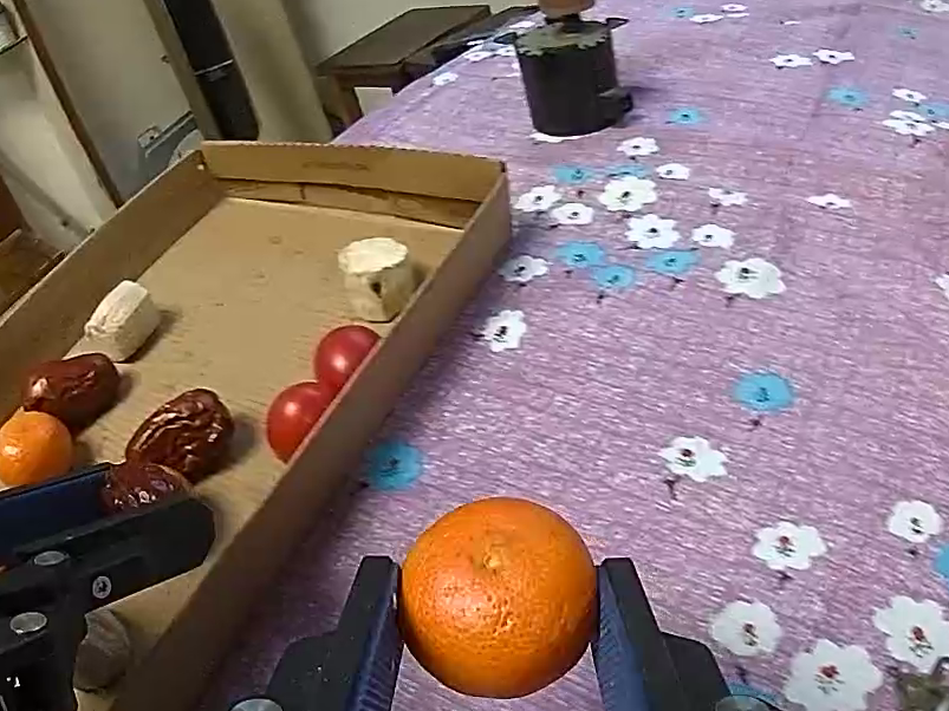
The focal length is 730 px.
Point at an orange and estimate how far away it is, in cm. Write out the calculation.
Position in the image: (495, 581)
Endpoints: (498, 497), (498, 697)
Span in pixels = 697 - 497 = 200 px
Physical span ≈ 3.2 cm
Distance = focal length × physical span / span in pixels = 730 × 3.2 / 200 = 11.7 cm
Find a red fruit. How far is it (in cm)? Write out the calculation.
Position in the image: (298, 405)
Endpoints: (269, 444), (317, 382)
Span in pixels = √((317 - 269)² + (444 - 382)²) = 78 px
Physical span ≈ 2.7 cm
Distance = focal length × physical span / span in pixels = 730 × 2.7 / 78 = 25.3 cm
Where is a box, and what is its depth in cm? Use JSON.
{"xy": [233, 235], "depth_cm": 37.6}
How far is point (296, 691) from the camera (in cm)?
8.6
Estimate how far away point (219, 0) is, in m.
1.580
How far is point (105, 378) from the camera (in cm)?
28.8
